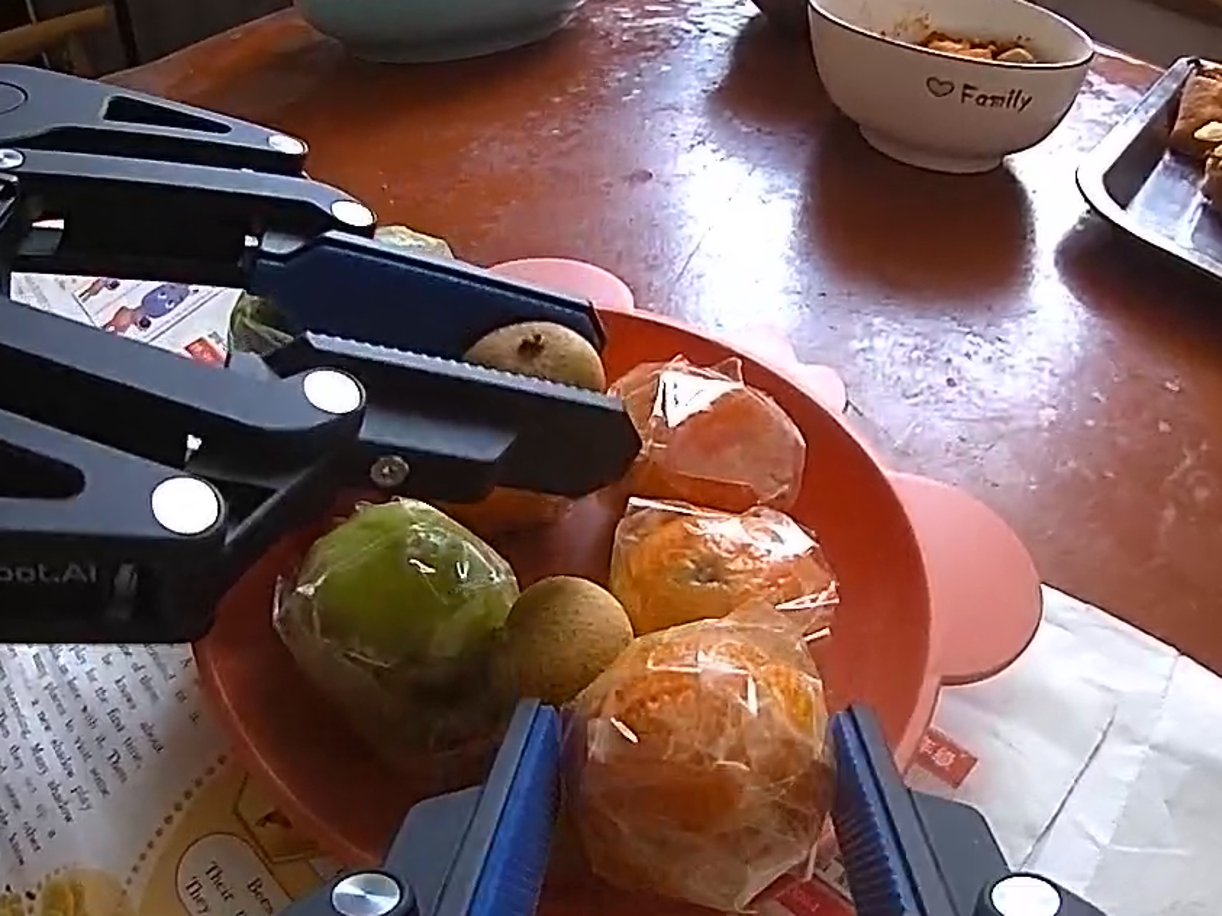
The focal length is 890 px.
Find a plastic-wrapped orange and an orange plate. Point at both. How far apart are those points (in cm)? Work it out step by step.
Plastic-wrapped orange: pixel (699, 786), depth ≈ 10.6 cm
Orange plate: pixel (876, 655), depth ≈ 15.2 cm
Offset across the image ≈ 3.2 cm
Depth offset = 15.2 - 10.6 = 4.6 cm
Straight-line distance = √(offset across the image² + depth offset²) = √(3.2² + 4.6²) = 5.6 cm
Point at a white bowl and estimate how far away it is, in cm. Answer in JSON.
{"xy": [481, 15], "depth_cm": 37.5}
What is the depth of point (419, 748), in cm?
13.8
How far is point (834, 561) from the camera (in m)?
0.170
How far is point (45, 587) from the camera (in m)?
0.072
